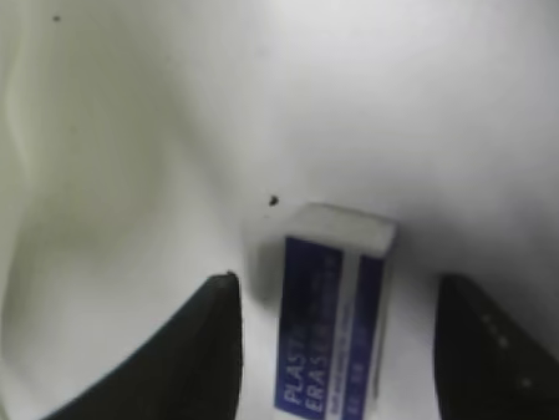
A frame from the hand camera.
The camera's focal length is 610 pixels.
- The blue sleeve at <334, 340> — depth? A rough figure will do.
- ~13 cm
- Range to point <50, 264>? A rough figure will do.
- ~17 cm
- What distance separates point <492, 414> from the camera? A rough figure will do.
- ~9 cm
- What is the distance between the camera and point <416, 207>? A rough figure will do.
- ~12 cm
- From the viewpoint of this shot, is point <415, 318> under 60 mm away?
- No
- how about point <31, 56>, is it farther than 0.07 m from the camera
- Yes
